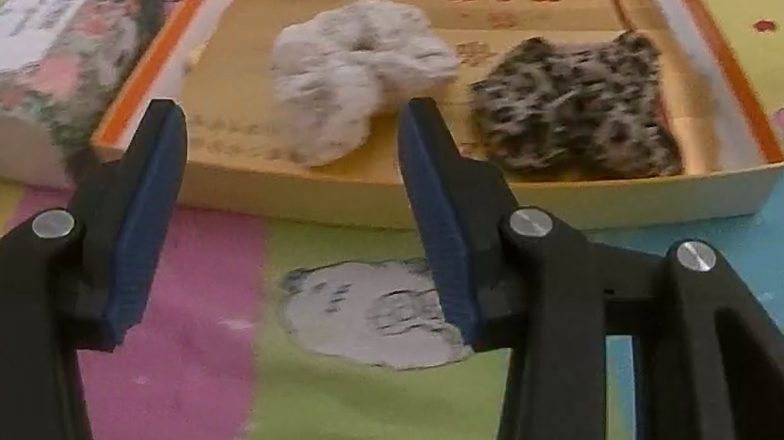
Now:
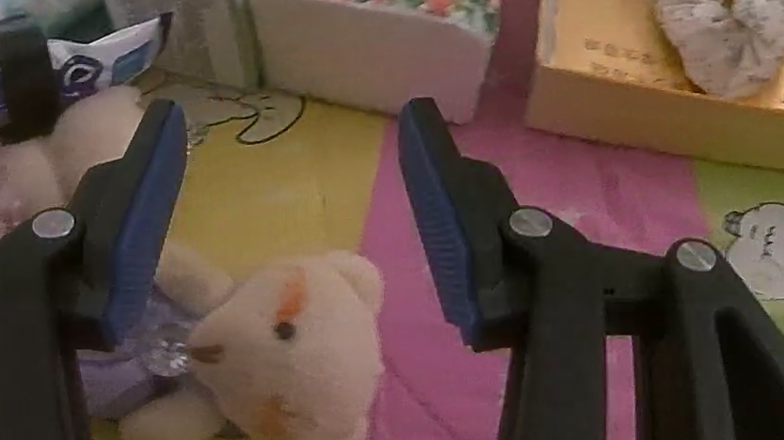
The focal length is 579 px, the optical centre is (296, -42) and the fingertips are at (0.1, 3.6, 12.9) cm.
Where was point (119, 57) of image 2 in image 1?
out of view
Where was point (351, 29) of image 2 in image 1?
out of view
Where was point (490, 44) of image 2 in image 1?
[47, 130]
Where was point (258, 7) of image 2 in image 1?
out of view
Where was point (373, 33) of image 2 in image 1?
out of view
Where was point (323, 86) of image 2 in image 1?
out of view
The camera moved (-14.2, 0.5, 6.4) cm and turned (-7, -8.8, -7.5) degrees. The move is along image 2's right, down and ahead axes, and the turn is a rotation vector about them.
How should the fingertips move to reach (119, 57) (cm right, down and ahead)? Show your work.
In image 1: out of view, so can't triangulate
Depth ≈ 19.8 cm
Right of the camera ≈ -6.4 cm
Down from the camera ≈ 3.6 cm
From the fingertips = (right, down, depth) − fingertips = (-6.4, 3.6, 19.8) − (0.1, 3.6, 12.9) = (-6.5, 0.0, 6.9) cm
Between the fingers? no
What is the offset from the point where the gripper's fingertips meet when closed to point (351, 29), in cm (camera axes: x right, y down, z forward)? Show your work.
In image 1: out of view, so can't triangulate
Depth ≈ 19.6 cm
Right of the camera = (x − centre x) × depth / focal length = (351 − 296) × 19.6 / 579 = 1.9 cm
Down from the camera = (y − centre y) × depth / focal length = (29 − (-42)) × 19.6 / 579 = 2.4 cm
From the fingertips = (right, down, depth) − fingertips = (1.9, 2.4, 19.6) − (0.1, 3.6, 12.9) = (1.8, -1.2, 6.7) cm
Between the fingers? no
